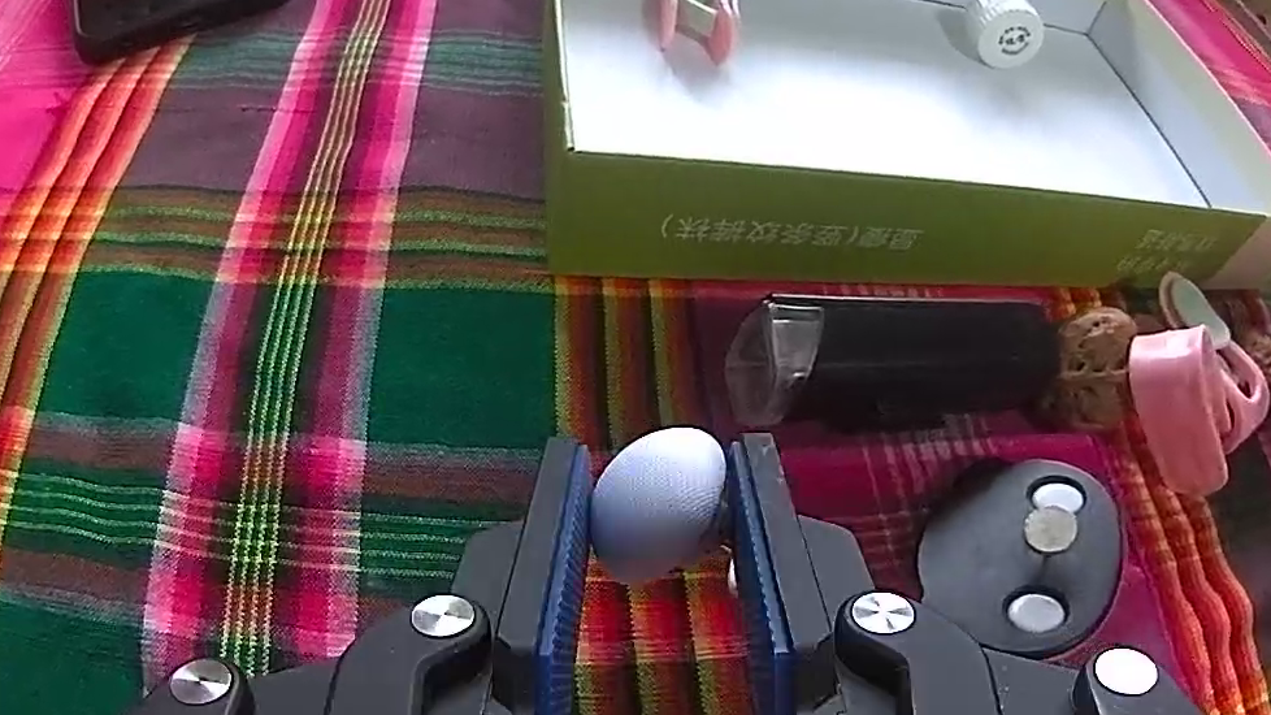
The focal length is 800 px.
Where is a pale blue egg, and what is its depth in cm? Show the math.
Position in the image: (658, 521)
Opposite edges: (654, 431), (662, 577)
Size in the image = sqrt((662 - 654)^2 + (577 - 431)^2) = 146 px
True size: about 2.2 cm
Distance from the camera = focal length * true size / size in the image = 800 * 2.2 / 146 = 12.1 cm
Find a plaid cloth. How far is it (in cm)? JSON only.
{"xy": [138, 337], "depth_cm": 14.4}
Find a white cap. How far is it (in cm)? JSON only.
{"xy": [1005, 27], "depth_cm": 25.8}
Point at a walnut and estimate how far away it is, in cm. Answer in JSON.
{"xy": [1093, 369], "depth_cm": 15.5}
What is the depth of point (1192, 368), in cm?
14.2
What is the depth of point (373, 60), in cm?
21.0
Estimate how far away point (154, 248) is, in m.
0.158
